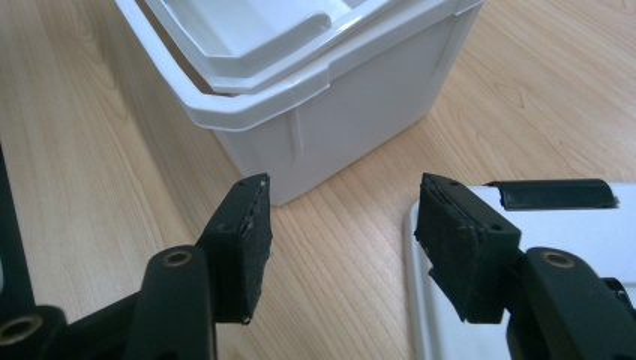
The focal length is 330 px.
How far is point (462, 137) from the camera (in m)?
0.258
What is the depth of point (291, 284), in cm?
21.5
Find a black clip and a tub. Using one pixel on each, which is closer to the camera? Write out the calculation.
Black clip: pixel (558, 194), depth ~ 20.4 cm
Tub: pixel (300, 90), depth ~ 12.6 cm
Compare the depths: 12.6 < 20.4
Answer: tub
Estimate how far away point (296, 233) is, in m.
0.229
